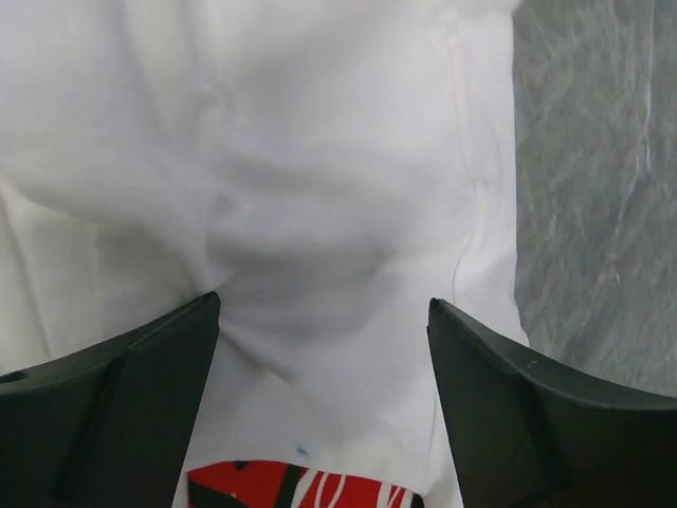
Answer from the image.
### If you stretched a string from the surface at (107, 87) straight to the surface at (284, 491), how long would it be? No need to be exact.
Roughly 17 centimetres

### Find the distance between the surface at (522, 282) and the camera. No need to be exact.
Roughly 24 centimetres

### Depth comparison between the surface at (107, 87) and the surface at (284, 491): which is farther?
The surface at (284, 491)

